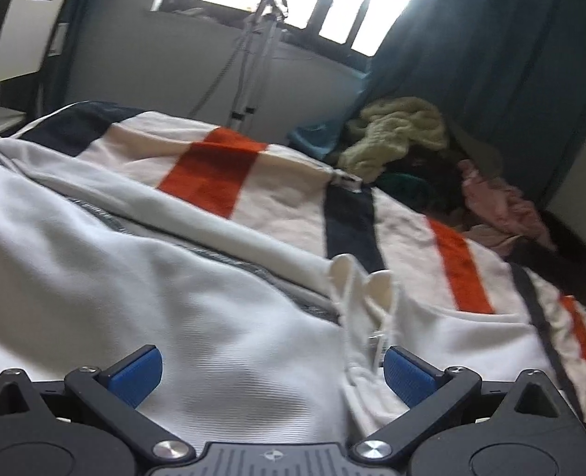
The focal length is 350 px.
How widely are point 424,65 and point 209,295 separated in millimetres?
1597

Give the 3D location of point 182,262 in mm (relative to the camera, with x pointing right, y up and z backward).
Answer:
(-74, -16, -228)

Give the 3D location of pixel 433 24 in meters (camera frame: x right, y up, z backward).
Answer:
(0.657, 0.995, -1.299)

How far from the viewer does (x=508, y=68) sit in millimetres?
1384

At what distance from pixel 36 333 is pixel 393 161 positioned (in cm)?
127.7

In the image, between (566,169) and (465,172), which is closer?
(465,172)

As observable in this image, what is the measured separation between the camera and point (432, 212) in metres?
1.293

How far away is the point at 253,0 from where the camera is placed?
4.694 feet

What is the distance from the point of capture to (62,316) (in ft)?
0.506

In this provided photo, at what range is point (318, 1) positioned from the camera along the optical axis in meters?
1.433

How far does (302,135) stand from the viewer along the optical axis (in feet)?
4.684

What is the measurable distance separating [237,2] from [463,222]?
1.458 metres

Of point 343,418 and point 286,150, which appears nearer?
point 343,418

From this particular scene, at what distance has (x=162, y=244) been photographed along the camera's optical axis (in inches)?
9.17

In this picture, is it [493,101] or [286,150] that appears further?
[493,101]

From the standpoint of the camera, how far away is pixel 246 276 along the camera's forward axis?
25.5cm

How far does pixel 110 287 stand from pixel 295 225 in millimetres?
281
